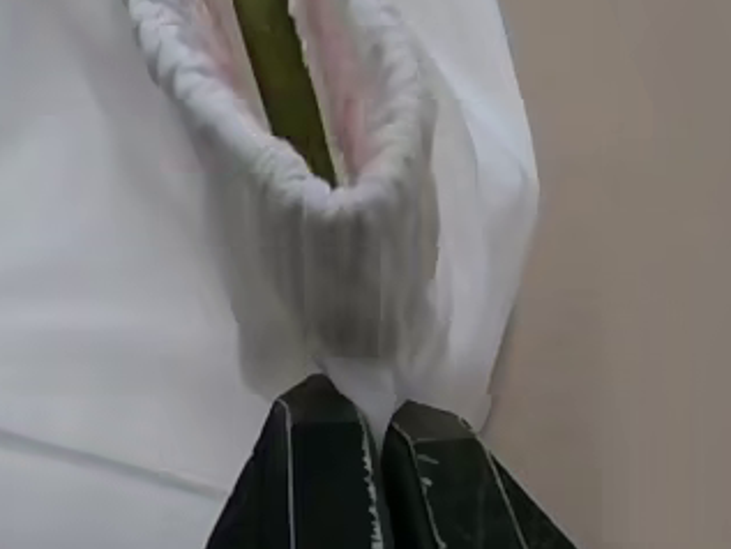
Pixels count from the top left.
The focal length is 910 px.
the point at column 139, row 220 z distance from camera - 6.1 inches.
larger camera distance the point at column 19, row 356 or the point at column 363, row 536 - The point at column 19, row 356.
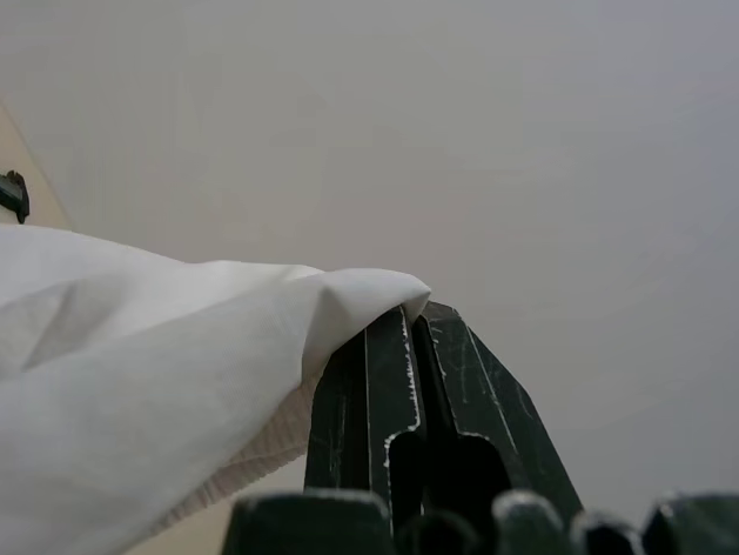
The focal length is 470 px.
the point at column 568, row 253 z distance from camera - 22.3 inches.
